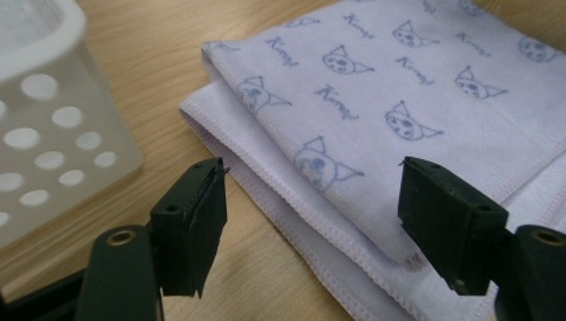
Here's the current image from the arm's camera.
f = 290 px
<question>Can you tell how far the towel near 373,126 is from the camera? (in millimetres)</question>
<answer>144 millimetres.</answer>
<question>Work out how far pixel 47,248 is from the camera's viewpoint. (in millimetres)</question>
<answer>132 millimetres.</answer>
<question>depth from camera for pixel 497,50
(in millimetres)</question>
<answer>187 millimetres.</answer>
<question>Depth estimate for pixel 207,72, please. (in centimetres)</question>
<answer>18.0 centimetres.</answer>
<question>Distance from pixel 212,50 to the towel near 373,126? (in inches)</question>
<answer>3.9 inches.</answer>
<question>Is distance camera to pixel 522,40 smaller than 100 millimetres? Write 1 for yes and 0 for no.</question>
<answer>0</answer>
